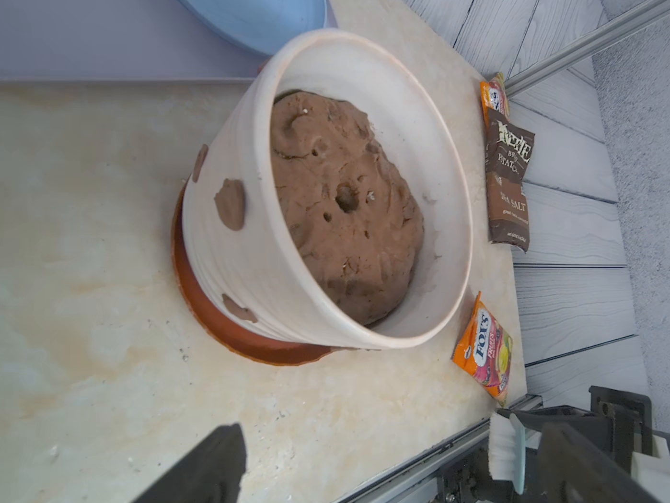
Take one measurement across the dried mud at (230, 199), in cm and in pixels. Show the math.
Physical size ≈ 2.6 cm
Edges: (230, 179), (230, 229)
Size in the image = 229 − 179 = 50 px
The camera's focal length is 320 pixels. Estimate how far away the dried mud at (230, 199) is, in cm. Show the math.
Depth = focal length × physical size / size in the image = 320 × 2.6 / 50 = 16.6 cm
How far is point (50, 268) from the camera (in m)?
0.215
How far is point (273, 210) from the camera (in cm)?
15.3
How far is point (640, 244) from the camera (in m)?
0.799
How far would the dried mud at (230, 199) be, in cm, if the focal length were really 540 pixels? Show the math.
Depth = focal length × physical size / size in the image = 540 × 2.6 / 50 = 28.1 cm
